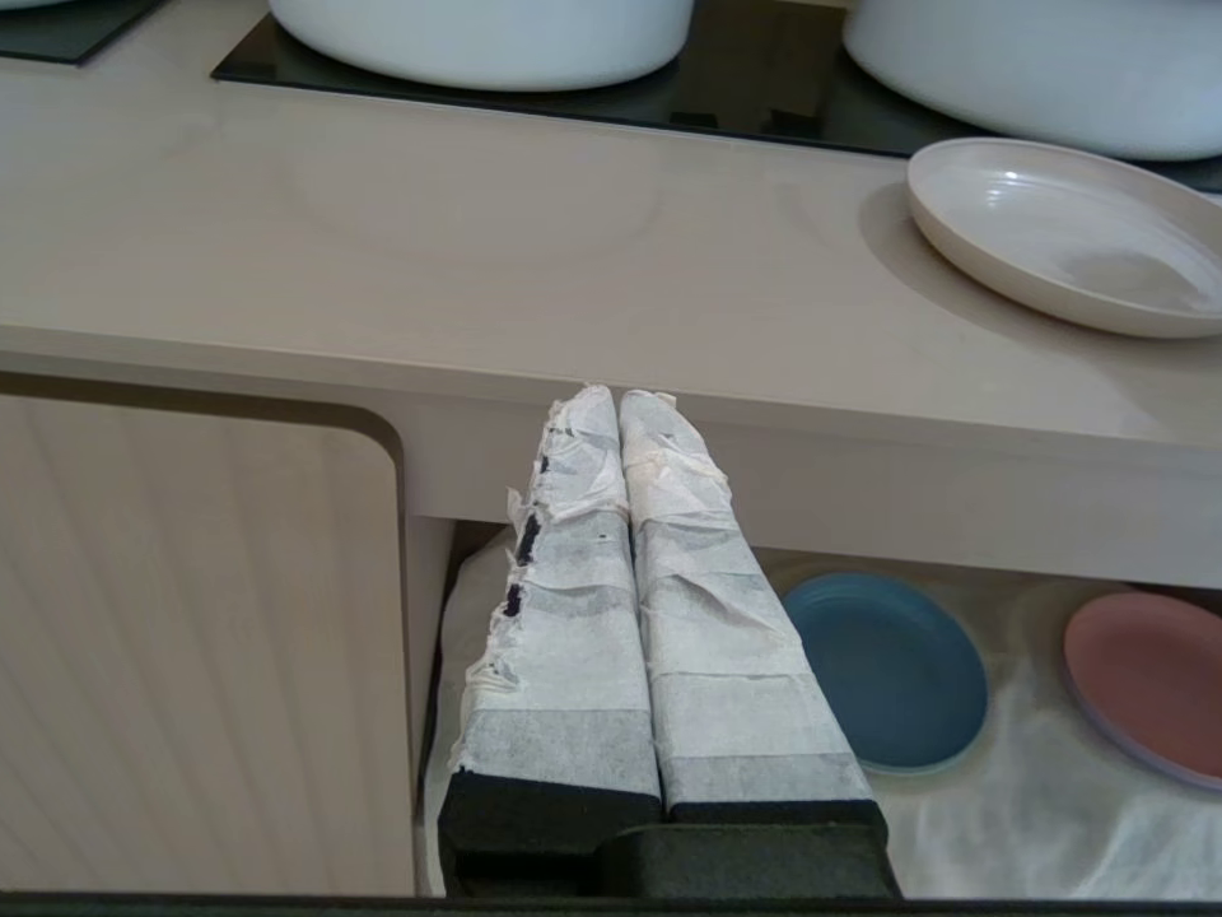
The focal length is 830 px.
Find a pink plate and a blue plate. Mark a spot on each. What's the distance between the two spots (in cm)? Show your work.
Pink plate: at (1189, 687), depth ~ 76.8 cm
Blue plate: at (887, 669), depth ~ 77.0 cm
Offset across the image ~ 28.3 cm
Depth offset = 77.0 - 76.8 = 0.2 cm
Straight-line distance = sqrt(offset across the image**2 + depth offset**2) = sqrt(28.3**2 + 0.2**2) = 28.3 cm
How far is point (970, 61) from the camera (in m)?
0.566
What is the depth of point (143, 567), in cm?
42.4
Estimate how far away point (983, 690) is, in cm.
73.8
